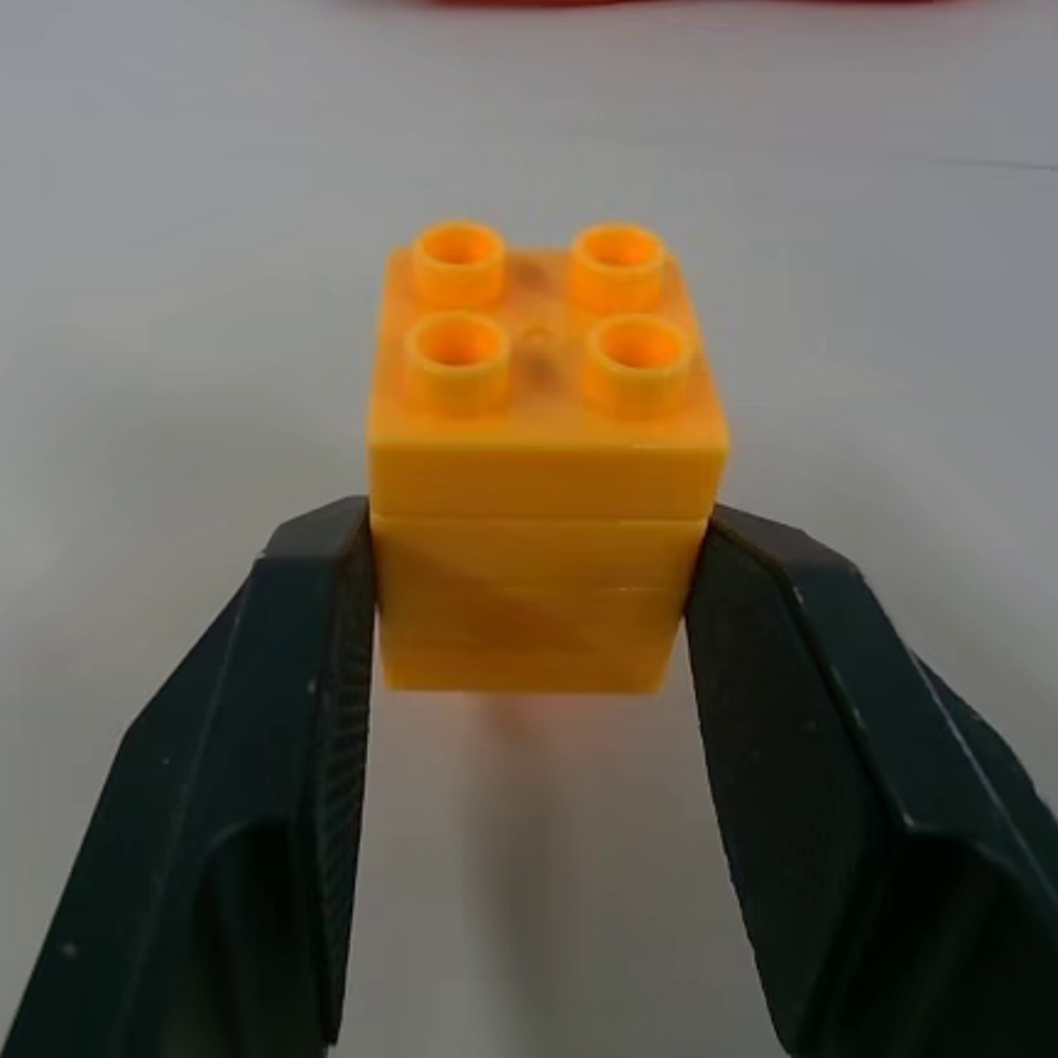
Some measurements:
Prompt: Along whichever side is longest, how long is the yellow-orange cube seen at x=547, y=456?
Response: approx. 4.6 centimetres

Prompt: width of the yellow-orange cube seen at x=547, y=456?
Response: approx. 3.1 centimetres

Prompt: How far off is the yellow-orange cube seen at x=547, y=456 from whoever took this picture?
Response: approx. 8.4 centimetres

